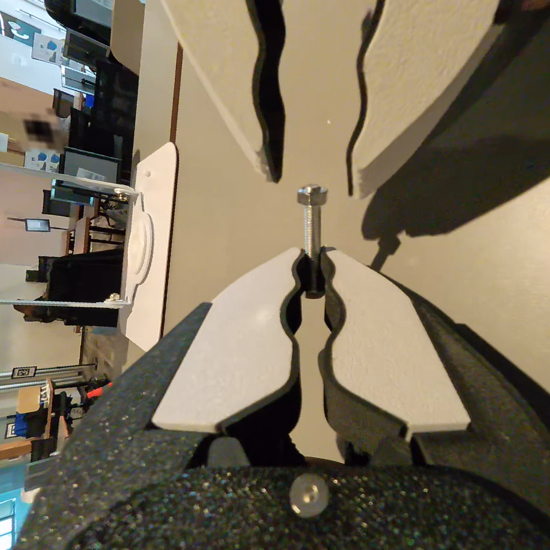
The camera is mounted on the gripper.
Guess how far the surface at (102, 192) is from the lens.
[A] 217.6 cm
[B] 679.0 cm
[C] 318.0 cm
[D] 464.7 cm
A
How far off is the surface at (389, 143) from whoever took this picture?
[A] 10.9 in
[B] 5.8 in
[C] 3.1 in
C
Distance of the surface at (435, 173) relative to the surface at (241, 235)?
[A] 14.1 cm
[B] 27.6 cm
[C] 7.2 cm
A
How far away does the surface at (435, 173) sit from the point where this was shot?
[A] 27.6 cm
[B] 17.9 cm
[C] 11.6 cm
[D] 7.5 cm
C
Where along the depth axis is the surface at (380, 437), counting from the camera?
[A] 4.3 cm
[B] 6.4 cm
B
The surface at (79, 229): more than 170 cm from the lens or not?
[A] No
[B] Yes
B
